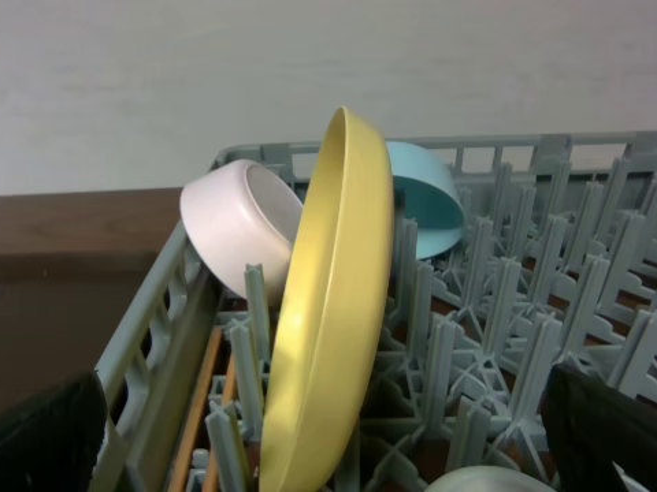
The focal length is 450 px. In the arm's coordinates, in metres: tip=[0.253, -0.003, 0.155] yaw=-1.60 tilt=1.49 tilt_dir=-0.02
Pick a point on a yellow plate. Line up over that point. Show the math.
Yellow plate: at (341, 254)
Spot straight below the gripper: below the picture
Error right in the picture ≈ 0.008 m
Error up in the picture ≈ 0.057 m
Picture right, in the arm's axes = (cos(yaw), sin(yaw)) = (cos(-1.60), sin(-1.60)) = (-0.029, -1.000)
Picture up, in the arm's axes = (-sin(yaw), cos(yaw)) = (1.000, -0.029)
Move = error right · picture right + error up · picture up = 0.008 · (-0.029, -1.000) + 0.057 · (1.000, -0.029) = (0.057, -0.010) m
New position = tip + move = (0.253, -0.003) + (0.057, -0.010) = (0.310, -0.013) m
Distance to move = √(0.057² + (-0.010)²) = 0.058 m
Already lined up (within 0.02 m)? 0.058 ≥ 0.02, so no
